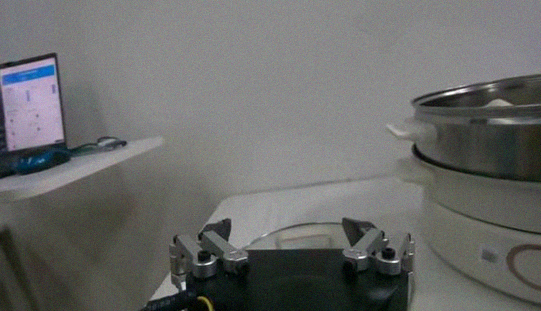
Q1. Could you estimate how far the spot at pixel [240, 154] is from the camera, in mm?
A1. 765 millimeters, roughly.

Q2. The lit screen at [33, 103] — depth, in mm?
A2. That's 696 millimeters.

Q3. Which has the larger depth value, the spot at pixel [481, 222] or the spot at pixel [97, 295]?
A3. I'd go with the spot at pixel [97, 295].

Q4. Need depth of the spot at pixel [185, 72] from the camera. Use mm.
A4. I'd estimate 724 millimeters.

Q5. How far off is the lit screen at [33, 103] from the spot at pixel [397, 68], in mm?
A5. Straight line: 909 millimeters.

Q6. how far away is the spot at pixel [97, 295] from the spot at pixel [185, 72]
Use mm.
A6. About 834 millimeters.

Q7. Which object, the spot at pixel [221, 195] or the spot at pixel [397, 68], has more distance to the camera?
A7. The spot at pixel [221, 195] is farther.

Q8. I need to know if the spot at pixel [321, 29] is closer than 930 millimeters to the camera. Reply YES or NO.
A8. YES

